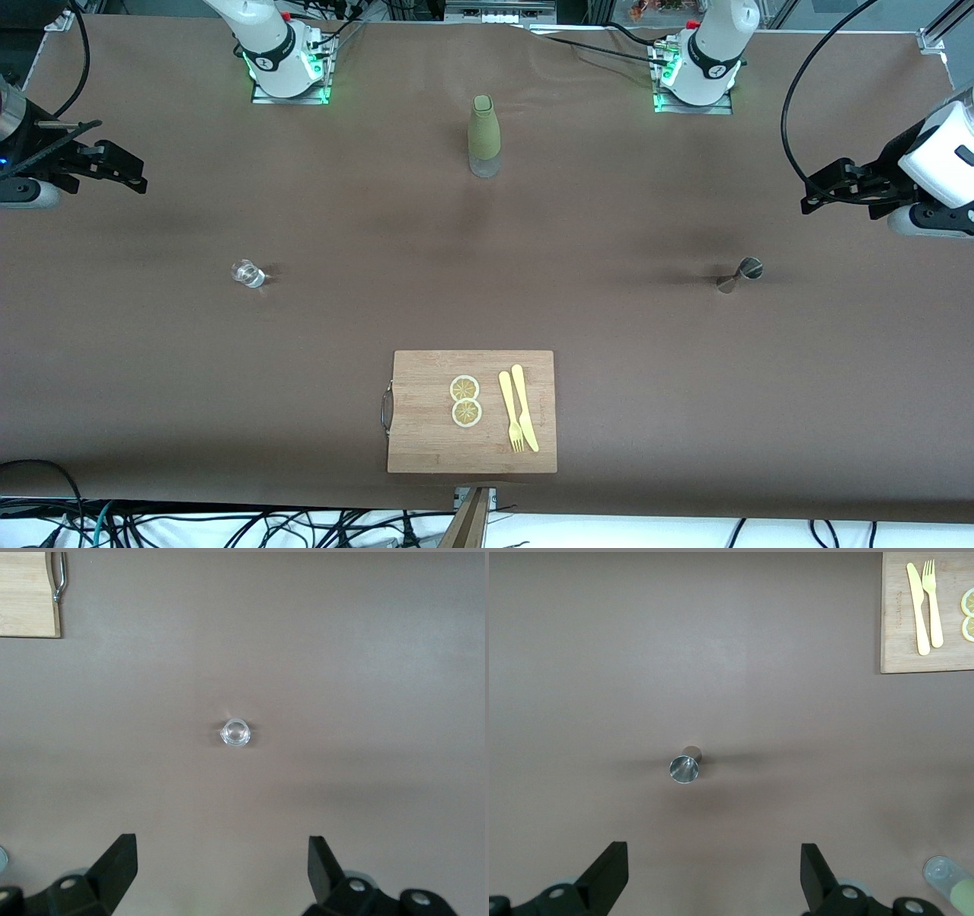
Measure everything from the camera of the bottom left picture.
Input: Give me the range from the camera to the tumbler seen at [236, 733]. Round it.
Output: 57cm
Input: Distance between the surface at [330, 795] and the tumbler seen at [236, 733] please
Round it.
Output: 23cm
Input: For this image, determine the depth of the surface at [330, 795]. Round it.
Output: 60cm
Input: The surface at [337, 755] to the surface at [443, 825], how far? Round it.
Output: 28cm
